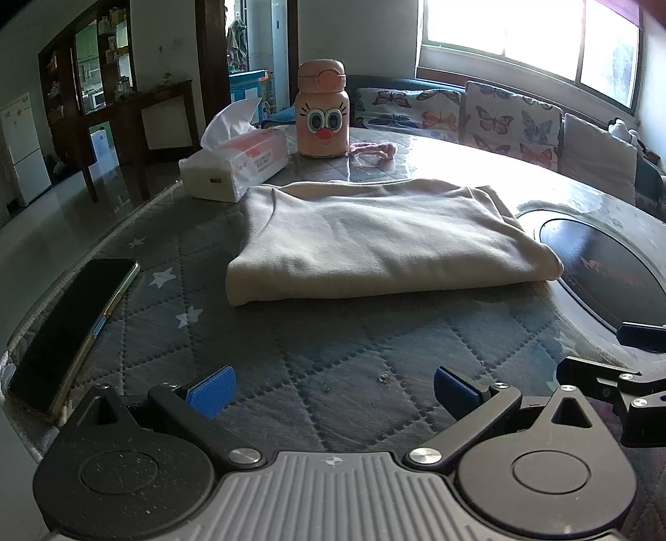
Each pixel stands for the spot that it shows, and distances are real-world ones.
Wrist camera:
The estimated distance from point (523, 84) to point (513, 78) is 3.9in.
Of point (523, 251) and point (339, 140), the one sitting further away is point (339, 140).
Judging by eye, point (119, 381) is 6.3in from the camera.
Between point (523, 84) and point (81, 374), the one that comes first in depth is point (81, 374).
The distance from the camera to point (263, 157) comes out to 13.5in.
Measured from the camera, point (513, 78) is 66.4in away.
